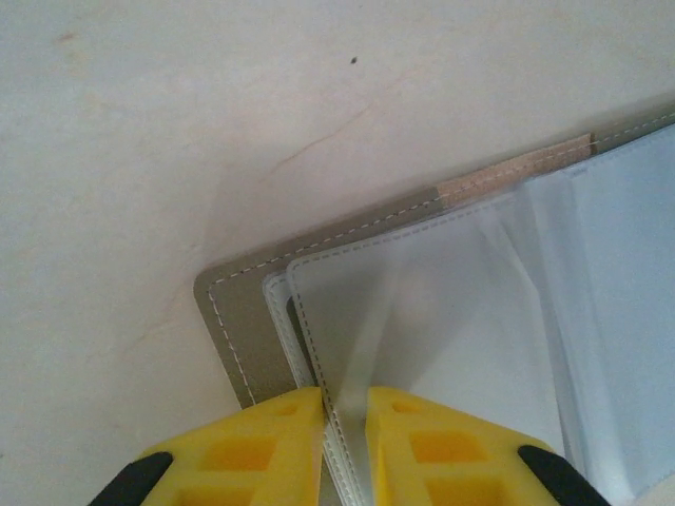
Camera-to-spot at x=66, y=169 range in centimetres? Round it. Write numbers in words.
eight centimetres
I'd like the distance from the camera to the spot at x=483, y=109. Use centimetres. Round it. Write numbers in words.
ten centimetres
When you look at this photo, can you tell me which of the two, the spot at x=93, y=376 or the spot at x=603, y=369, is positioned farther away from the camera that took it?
the spot at x=603, y=369
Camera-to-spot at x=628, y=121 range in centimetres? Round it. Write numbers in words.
eleven centimetres
